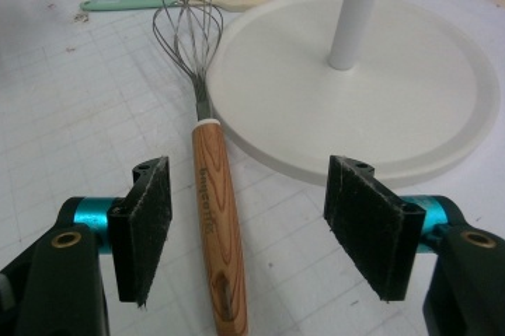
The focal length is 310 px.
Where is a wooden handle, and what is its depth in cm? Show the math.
Position in the image: (216, 202)
Edges: (200, 232), (238, 227)
Span in the image = sqrt((238 - 200)^2 + (232 - 227)^2) = 38 px
Real span: about 2.0 cm
Depth = focal length * real span / span in the image = 310 * 2.0 / 38 = 16.3 cm
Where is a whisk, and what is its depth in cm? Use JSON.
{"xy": [187, 24], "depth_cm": 29.7}
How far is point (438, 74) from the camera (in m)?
0.215
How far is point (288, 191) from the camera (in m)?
0.188
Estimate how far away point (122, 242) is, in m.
0.069
